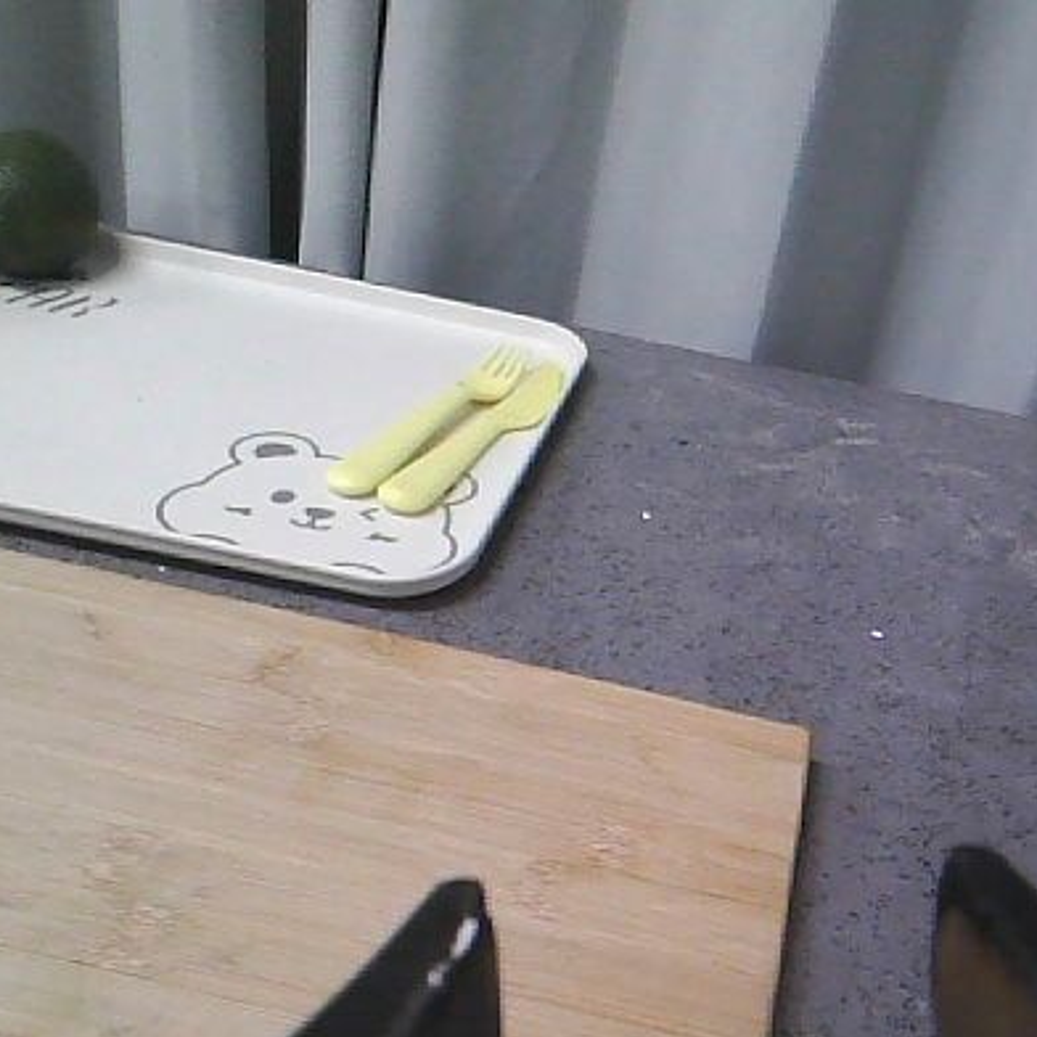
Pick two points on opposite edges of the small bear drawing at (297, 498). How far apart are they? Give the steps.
Actual size ≈ 10.5 cm
Opposite edges: (204, 476), (454, 537)
Size in the image = √((454 - 204)² + (537 - 476)²) = 257 px
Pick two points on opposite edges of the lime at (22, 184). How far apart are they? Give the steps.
Actual size ≈ 6.9 cm
Opposite edges: (22, 130), (22, 276)
Size in the image = 276 - 130 = 146 px
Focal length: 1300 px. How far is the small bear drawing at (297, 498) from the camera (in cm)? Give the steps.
Distance = focal length · actual size / size in the image = 1300 · 10.5 / 257 = 53.1 cm
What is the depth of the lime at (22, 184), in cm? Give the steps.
Distance = focal length · actual size / size in the image = 1300 · 6.9 / 146 = 61.4 cm
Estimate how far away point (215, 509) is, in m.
0.512
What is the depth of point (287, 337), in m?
0.652
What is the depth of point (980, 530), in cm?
60.7
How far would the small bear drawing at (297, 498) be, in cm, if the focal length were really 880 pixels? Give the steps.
Distance = focal length · actual size / size in the image = 880 · 10.5 / 257 = 36.0 cm
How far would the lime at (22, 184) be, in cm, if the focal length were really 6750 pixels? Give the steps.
Distance = focal length · actual size / size in the image = 6750 · 6.9 / 146 = 319.0 cm
